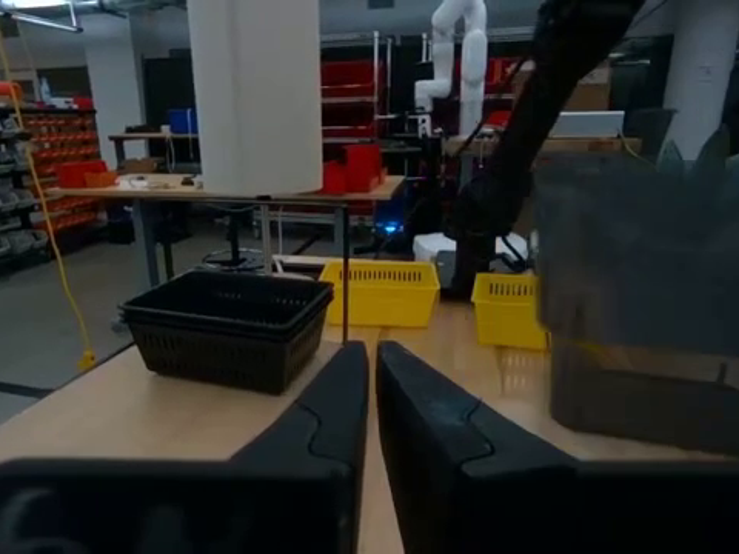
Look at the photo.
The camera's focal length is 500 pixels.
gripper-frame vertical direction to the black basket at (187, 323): down
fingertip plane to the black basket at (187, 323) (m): 0.330
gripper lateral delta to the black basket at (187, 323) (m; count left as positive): 0.149
